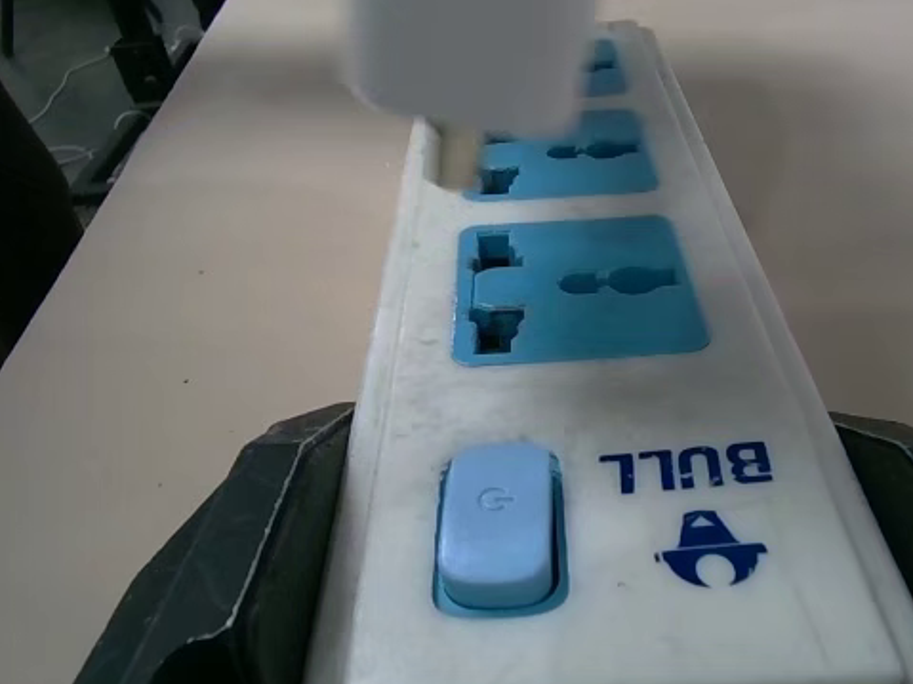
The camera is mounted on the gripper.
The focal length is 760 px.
Q: If a divider were set up midway between the blue switch and the power strip, which compartment would the blue switch end up in, from the camera's view: left or right?
a. right b. left
A: b.
Q: Suppose another picture is butted against this photo's right edge. Is the power strip nearer that shared border than the opposite edge?
a. no b. yes
A: b.
